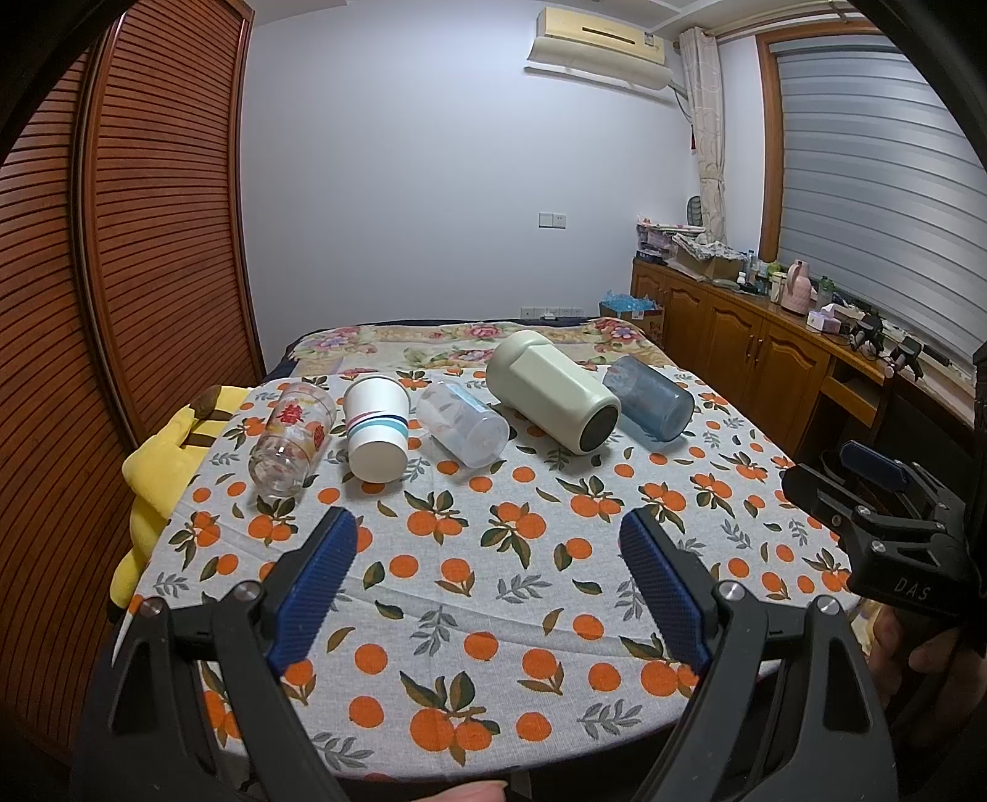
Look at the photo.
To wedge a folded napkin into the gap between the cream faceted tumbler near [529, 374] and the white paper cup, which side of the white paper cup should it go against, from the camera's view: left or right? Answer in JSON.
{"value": "right"}
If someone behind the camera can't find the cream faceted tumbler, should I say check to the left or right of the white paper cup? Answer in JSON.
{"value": "right"}
